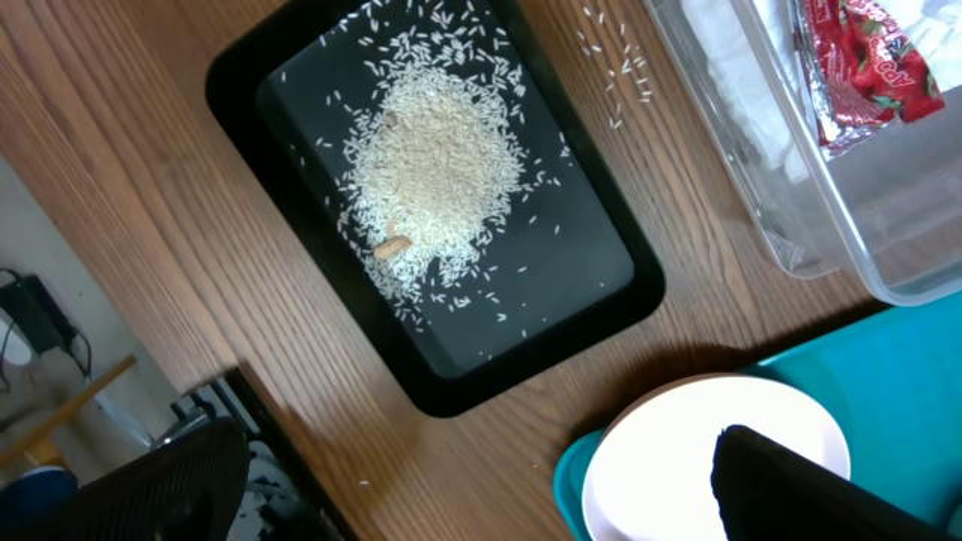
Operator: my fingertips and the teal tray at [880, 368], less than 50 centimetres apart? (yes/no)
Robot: Yes.
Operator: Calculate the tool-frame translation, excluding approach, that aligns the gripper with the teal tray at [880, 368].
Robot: Right: 28.4 centimetres, down: 14.1 centimetres.
